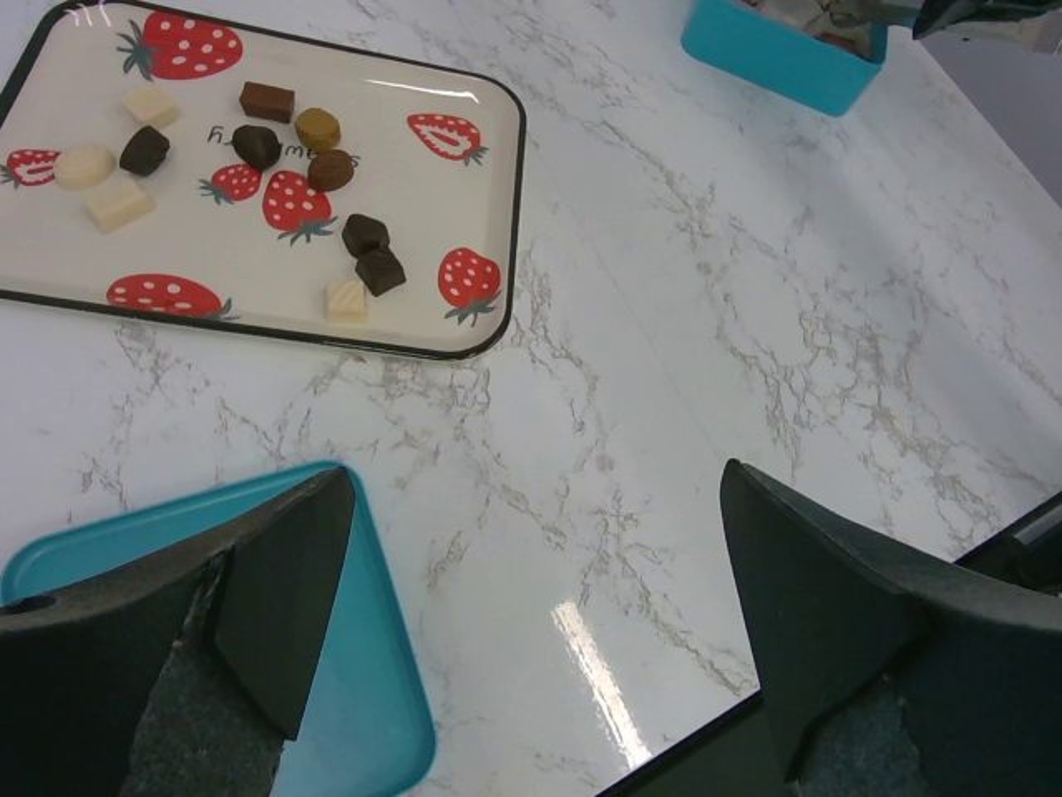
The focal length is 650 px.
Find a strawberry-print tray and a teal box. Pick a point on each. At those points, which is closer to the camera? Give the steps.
Strawberry-print tray: at (238, 249), depth ≈ 43.6 cm
Teal box: at (775, 57), depth ≈ 60.4 cm
Compare the depths: 43.6 < 60.4
Answer: strawberry-print tray
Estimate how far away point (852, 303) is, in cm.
54.4
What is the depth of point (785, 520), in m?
0.11
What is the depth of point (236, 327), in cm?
41.1
